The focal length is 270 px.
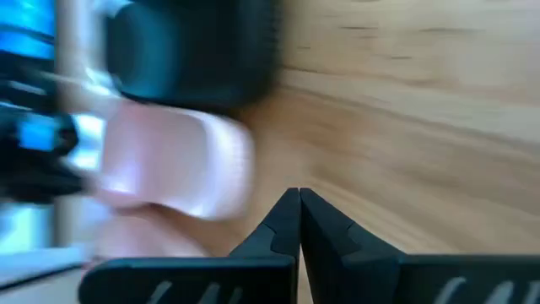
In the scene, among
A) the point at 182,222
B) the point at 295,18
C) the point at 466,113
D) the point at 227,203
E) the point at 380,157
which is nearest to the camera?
the point at 466,113

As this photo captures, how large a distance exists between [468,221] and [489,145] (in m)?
0.034

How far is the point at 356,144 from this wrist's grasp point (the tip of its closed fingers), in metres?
0.055

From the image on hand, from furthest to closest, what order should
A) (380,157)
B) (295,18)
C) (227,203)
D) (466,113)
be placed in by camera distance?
(227,203)
(295,18)
(380,157)
(466,113)

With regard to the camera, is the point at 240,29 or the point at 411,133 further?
the point at 240,29

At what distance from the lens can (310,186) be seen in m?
0.166

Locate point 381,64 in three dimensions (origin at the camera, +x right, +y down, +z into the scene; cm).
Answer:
(5.4, -4.4, 13.6)

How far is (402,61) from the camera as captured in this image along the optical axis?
0.428ft

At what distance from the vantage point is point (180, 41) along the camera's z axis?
20.0 cm

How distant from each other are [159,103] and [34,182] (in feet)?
0.782

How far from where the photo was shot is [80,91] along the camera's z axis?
1.274ft

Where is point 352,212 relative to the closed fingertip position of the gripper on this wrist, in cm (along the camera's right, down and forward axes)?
(3.2, 1.4, 4.1)

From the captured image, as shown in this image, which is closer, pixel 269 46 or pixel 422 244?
pixel 422 244

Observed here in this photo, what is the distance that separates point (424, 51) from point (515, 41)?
0.031 metres

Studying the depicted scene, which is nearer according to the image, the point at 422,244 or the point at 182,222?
the point at 422,244

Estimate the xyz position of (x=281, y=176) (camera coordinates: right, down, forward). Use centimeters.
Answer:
(0.4, 1.5, 18.0)

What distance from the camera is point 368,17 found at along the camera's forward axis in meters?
0.139

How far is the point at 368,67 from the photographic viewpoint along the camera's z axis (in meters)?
0.141

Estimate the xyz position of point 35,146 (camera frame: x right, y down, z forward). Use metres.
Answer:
(-0.287, -0.008, 0.324)

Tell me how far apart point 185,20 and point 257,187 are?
0.434ft

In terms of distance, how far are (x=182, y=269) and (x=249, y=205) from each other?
16.6 cm

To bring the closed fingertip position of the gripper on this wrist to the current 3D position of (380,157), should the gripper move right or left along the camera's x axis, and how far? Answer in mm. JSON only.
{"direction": "right", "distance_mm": 43}

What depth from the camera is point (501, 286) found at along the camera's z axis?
0.035 meters

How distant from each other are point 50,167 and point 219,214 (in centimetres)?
26.2

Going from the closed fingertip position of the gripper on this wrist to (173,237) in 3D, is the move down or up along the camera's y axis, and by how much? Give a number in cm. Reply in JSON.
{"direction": "down", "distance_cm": 6.3}

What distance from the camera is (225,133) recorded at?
0.643 feet

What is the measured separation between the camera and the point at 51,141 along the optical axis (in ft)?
1.098
